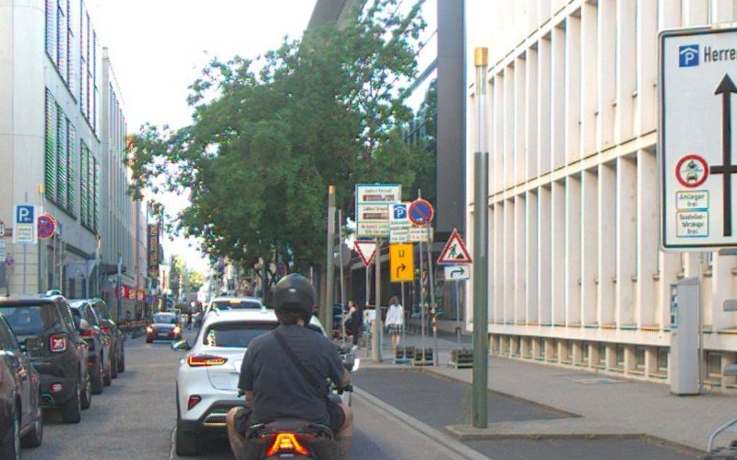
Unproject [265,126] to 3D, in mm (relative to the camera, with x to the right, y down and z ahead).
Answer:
(-3833, -3640, 55251)

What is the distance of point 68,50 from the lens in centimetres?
6893

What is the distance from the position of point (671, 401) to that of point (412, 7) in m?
41.7

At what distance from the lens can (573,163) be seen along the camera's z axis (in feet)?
102

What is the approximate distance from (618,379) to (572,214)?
5.56m

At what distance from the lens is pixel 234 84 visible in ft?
193

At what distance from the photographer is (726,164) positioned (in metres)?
11.3

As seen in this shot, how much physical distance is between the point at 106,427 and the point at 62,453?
288 centimetres

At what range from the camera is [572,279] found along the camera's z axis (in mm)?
31461

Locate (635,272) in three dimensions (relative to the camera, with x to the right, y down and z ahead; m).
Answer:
(4.88, 0.75, 27.54)

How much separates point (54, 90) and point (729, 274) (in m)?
43.6

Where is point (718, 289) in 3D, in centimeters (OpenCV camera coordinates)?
(520, 86, 2245)

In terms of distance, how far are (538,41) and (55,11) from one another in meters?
33.5

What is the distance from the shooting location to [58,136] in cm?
6362

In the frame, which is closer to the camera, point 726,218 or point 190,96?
point 726,218

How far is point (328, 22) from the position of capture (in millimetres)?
61822

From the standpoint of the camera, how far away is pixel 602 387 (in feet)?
80.9

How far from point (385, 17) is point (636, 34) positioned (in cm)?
3477

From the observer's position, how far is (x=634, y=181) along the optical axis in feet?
90.8
